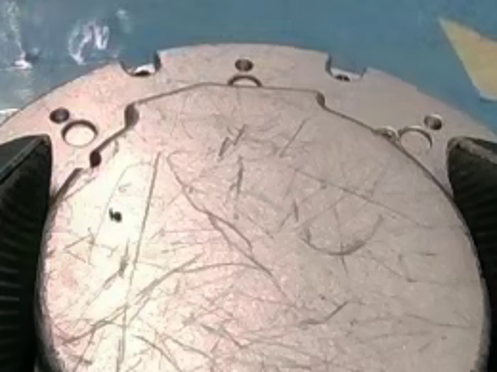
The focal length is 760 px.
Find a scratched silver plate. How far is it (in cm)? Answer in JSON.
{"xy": [262, 300], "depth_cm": 8.4}
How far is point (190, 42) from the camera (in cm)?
18.6
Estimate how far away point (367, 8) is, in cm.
20.2
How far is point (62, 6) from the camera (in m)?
0.19
